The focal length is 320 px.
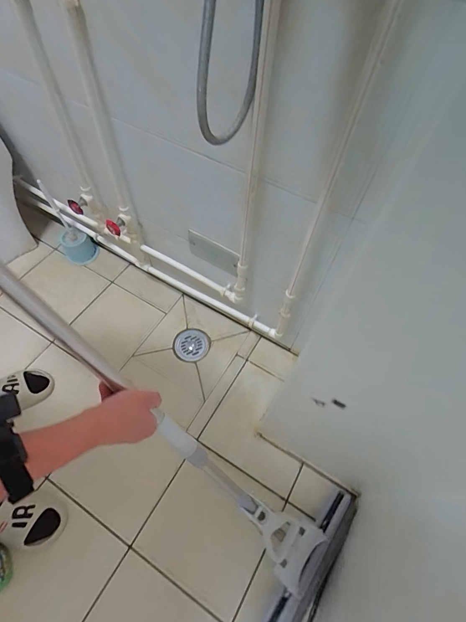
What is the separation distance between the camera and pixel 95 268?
4.282ft

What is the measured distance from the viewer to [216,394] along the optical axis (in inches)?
40.82

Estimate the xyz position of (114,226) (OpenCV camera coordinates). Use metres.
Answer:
(-0.340, -0.243, 0.913)

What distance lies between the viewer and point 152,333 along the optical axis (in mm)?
1143

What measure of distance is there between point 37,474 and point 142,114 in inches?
26.92

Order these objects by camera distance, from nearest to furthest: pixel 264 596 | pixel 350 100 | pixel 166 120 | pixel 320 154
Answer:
pixel 350 100
pixel 320 154
pixel 166 120
pixel 264 596

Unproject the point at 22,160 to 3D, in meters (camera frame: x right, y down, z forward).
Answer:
(-0.765, -0.545, 1.155)

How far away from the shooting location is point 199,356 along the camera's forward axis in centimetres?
111.1

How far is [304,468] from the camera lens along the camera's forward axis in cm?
91.7

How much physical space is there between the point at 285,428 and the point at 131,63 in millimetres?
973

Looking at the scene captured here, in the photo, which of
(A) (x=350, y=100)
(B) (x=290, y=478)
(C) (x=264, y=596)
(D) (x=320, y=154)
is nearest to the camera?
(A) (x=350, y=100)

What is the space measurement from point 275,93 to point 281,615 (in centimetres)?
105.5

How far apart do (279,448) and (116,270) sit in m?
0.914

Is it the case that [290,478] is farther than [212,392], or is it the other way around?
[212,392]

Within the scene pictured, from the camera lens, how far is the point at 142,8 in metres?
0.516

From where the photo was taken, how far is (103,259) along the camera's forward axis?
4.348 feet

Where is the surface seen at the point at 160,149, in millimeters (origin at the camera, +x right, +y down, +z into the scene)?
(-166, -367, 720)

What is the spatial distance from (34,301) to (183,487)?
0.703m

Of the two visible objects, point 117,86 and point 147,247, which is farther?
point 147,247

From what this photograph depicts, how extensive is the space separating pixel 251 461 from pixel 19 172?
1.312 metres

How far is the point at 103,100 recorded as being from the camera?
0.693 meters

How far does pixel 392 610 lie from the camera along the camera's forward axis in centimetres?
75.0
